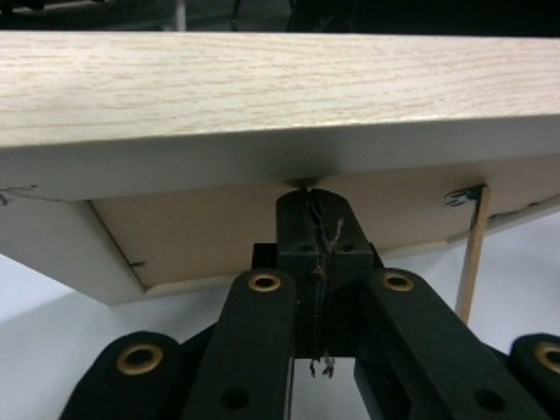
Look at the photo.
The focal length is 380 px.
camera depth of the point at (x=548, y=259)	30.2 centimeters
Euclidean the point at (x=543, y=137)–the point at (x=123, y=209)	10.5 centimeters
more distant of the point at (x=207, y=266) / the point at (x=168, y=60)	the point at (x=207, y=266)
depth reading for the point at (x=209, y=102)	6.4 centimeters
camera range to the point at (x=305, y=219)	9.0 centimeters
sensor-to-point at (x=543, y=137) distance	9.7 centimeters
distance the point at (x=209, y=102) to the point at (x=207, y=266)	15.2 centimeters
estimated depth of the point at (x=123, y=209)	8.7 centimeters
